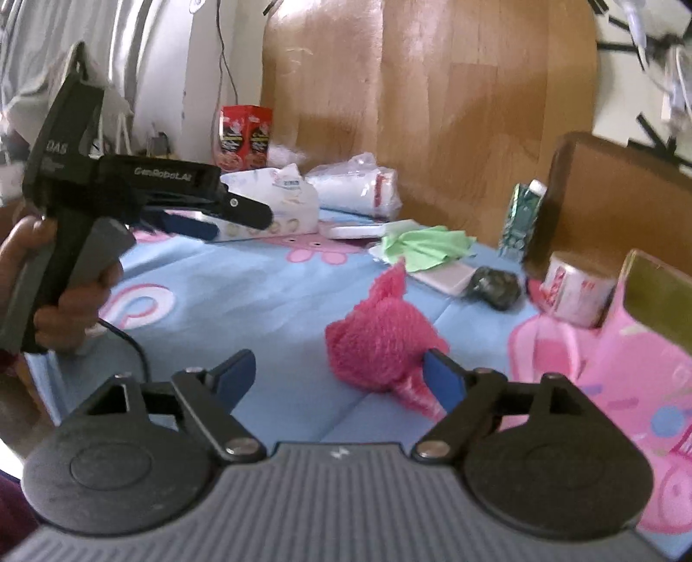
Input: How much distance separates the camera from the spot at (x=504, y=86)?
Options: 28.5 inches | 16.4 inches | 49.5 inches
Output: 16.4 inches
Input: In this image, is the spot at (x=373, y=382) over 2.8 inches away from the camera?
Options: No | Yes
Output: Yes
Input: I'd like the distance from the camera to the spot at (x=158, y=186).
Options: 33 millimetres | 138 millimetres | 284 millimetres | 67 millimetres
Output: 138 millimetres
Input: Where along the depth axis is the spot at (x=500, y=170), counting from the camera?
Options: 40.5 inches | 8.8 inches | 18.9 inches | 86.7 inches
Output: 18.9 inches
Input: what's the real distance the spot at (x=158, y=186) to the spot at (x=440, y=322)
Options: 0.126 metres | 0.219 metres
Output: 0.219 metres
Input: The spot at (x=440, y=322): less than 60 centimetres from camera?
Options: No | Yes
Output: Yes
